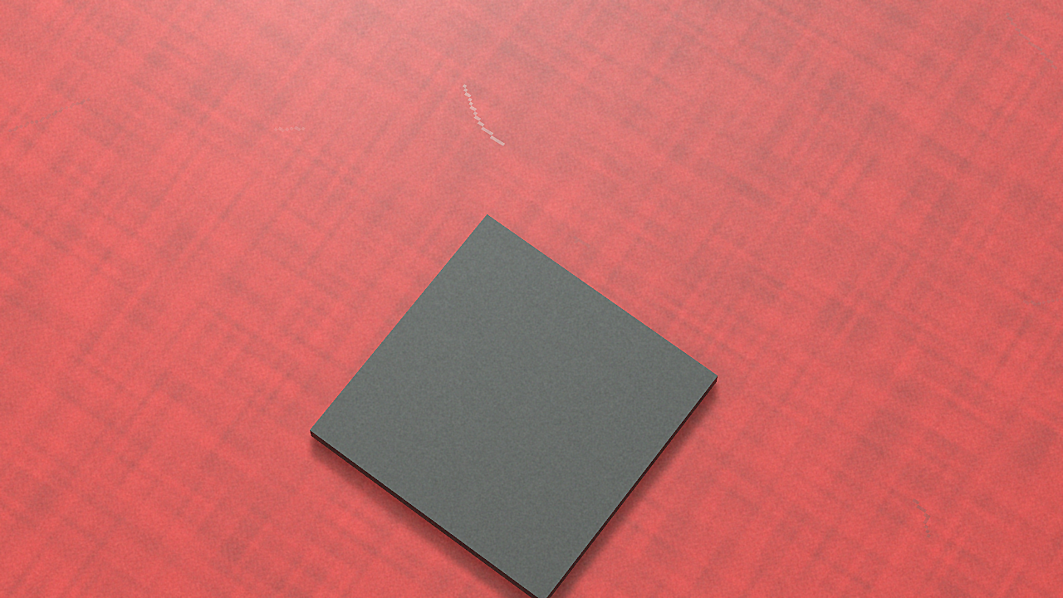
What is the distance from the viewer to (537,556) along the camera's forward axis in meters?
0.51

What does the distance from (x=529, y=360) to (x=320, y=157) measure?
62mm

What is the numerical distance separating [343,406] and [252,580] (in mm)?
38

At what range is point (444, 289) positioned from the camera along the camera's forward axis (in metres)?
0.53

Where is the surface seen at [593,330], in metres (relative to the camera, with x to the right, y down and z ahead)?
(0.012, 0.006, 0.526)

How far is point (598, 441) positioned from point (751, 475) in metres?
0.03

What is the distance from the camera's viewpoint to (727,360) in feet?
1.73

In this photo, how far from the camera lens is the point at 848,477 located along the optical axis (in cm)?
52.0

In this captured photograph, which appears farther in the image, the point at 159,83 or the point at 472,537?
the point at 159,83

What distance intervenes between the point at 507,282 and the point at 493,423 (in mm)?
29

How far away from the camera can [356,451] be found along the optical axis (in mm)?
518

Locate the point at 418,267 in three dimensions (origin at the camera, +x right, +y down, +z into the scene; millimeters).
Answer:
(-23, -6, 535)

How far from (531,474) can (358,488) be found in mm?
34

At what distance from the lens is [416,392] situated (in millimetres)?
522

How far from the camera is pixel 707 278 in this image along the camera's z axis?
534 millimetres

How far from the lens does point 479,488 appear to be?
515 mm

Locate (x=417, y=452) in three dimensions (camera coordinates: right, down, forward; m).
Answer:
(-0.022, 0.030, 0.517)

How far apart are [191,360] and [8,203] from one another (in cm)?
5.1

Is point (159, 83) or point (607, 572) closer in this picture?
point (607, 572)

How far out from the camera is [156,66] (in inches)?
21.69
